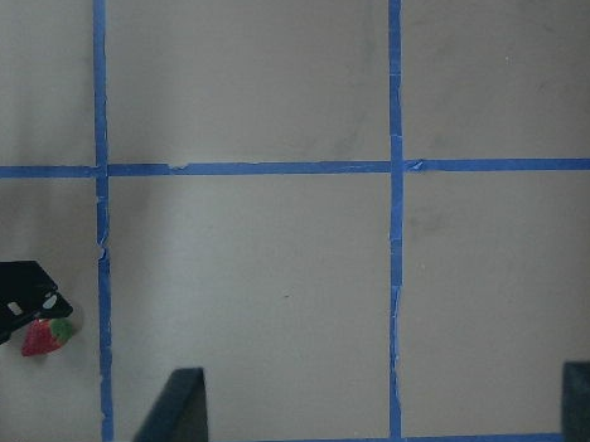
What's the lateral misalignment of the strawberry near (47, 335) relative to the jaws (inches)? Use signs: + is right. -9.6
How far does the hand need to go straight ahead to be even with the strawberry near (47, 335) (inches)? 11.5
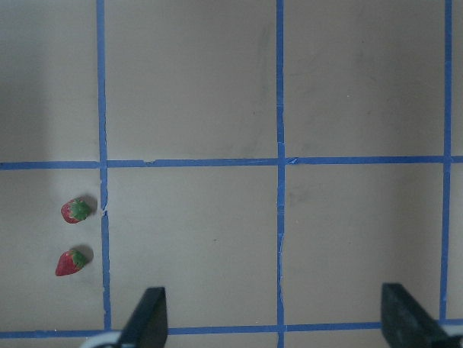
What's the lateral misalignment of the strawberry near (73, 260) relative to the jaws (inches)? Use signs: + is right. -9.6
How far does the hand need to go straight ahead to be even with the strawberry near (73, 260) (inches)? 11.8
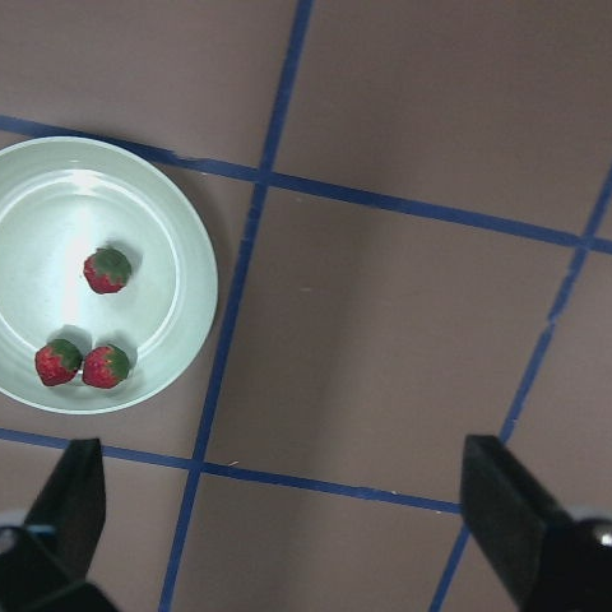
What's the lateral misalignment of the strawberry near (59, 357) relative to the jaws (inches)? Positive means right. -5.7
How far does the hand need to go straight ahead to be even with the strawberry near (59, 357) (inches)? 10.2
